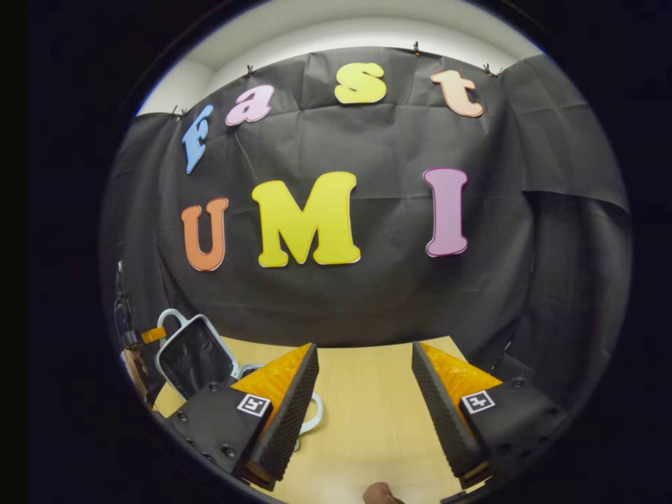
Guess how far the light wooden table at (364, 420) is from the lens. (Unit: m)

0.416 m.

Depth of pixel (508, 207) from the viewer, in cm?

63.8 cm.

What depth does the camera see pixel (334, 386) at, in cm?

57.8 cm.

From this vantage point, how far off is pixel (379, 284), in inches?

28.2 in.

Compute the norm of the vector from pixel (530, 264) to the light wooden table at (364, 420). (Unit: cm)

92.1 cm.

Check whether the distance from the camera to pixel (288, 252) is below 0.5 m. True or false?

False.

